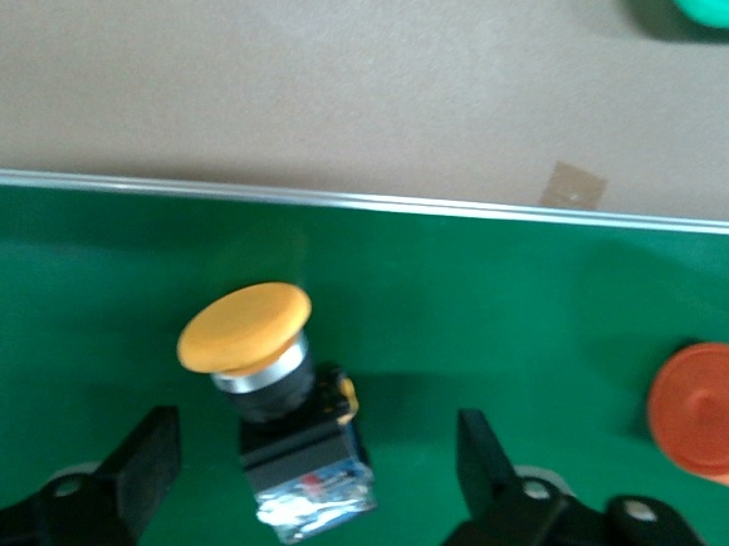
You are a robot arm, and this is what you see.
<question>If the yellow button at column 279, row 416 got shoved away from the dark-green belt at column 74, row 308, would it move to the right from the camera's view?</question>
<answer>yes</answer>
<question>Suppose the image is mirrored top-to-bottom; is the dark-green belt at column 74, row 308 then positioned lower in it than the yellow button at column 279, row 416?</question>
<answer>yes</answer>
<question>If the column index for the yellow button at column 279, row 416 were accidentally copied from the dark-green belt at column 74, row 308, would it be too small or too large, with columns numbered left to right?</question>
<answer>too small</answer>
